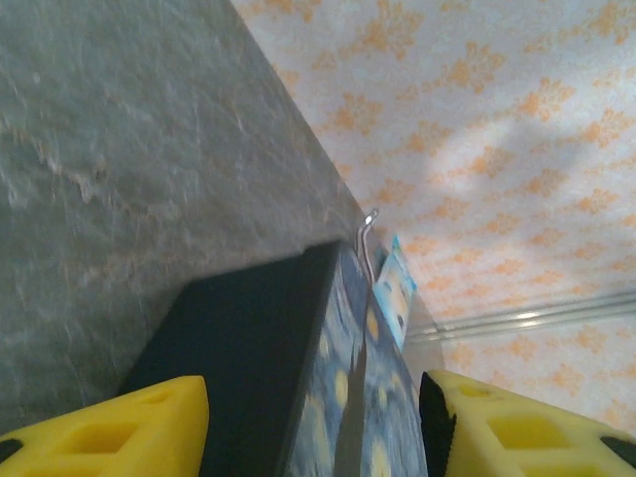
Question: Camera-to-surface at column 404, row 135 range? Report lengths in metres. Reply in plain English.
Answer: The distance between the lens and the surface at column 404, row 135 is 0.465 meters.

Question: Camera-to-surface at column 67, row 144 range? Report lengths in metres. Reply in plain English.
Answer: The distance between the lens and the surface at column 67, row 144 is 0.143 meters.

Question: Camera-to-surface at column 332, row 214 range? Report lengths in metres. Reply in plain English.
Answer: The distance between the lens and the surface at column 332, row 214 is 0.399 meters.

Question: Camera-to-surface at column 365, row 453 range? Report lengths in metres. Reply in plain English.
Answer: The distance between the lens and the surface at column 365, row 453 is 0.129 meters.

